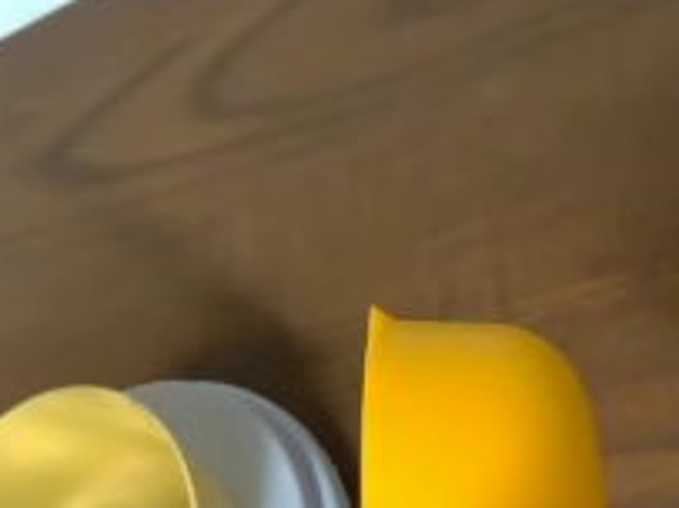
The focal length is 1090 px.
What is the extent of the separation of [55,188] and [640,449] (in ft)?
1.069

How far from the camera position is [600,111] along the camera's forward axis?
413mm

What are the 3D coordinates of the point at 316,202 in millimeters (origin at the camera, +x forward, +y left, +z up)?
(461, 10, 21)

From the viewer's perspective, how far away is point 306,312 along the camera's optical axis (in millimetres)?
437

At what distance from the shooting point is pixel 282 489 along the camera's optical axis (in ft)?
1.182

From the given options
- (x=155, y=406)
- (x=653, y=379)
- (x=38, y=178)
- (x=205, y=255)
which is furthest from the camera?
(x=38, y=178)

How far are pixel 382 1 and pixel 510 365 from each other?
39.6cm

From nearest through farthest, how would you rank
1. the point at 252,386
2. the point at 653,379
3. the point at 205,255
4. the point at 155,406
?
the point at 653,379
the point at 155,406
the point at 252,386
the point at 205,255

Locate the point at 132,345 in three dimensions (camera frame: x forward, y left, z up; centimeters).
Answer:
(47.6, 9.1, -4.1)

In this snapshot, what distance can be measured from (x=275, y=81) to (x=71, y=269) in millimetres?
130

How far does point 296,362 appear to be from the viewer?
0.429 m

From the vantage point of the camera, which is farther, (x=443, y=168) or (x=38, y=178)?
(x=38, y=178)

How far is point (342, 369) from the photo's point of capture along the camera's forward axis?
0.417 metres

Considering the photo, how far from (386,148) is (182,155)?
0.357 ft

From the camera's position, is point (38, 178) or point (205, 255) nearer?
point (205, 255)

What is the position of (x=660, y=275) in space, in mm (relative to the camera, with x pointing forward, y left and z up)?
(372, -110, -8)

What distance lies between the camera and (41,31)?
0.609 metres

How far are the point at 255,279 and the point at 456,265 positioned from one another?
0.092 metres

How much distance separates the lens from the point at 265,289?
45.2cm

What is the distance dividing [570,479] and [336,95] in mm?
383

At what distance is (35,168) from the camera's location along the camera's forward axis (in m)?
0.561

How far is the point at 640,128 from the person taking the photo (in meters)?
0.402

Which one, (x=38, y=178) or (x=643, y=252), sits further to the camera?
(x=38, y=178)
